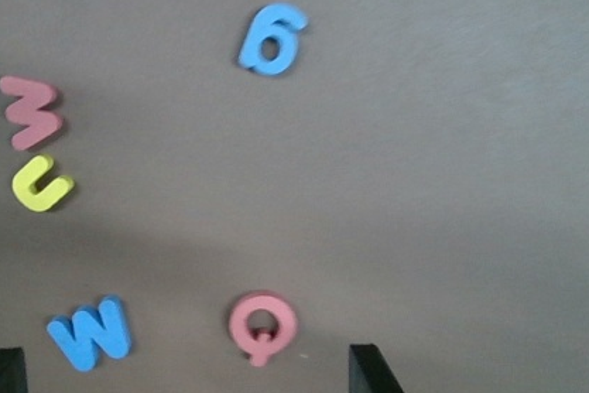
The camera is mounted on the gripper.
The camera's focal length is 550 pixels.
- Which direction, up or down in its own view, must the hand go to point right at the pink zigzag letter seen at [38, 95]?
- up
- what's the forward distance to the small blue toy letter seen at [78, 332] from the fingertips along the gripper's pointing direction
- 0.110 meters
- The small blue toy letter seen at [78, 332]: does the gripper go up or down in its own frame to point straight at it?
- down
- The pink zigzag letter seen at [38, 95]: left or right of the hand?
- left
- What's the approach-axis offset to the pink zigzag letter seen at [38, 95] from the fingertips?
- 0.106 meters
